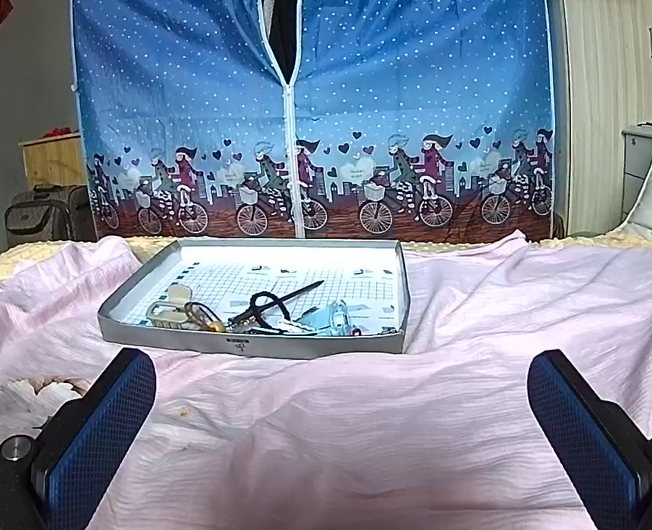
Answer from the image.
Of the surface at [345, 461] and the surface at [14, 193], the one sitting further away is the surface at [14, 193].
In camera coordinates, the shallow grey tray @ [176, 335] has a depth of 45 centimetres.
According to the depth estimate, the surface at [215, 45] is 117 centimetres from the camera.
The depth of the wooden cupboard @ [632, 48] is 103 centimetres.
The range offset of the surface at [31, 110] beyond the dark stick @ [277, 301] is 173 centimetres.
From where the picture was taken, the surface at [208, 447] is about 29 centimetres away.
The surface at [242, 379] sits 41 centimetres from the camera.
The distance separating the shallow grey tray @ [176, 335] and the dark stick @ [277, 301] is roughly 12 centimetres.
